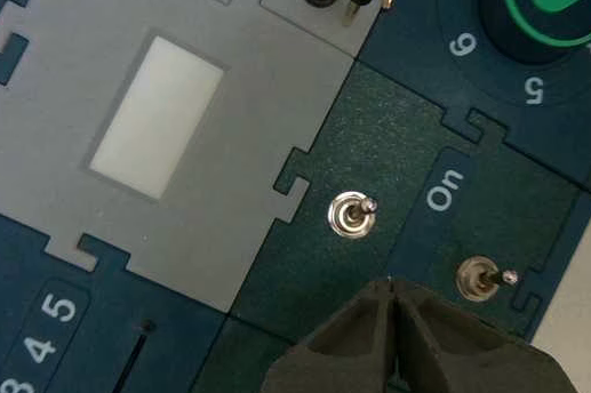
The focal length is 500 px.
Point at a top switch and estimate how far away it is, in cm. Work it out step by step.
Pixel: (351, 215)
Edge pixels: (327, 214), (375, 214)
Apparent span = 375 − 327 = 48 px
Actual span ≈ 1.7 cm
Depth = focal length × actual span ÷ apparent span = 500 × 1.7 ÷ 48 = 17.7 cm
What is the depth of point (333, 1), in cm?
17.0
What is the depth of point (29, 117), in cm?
15.7
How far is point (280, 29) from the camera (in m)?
0.168
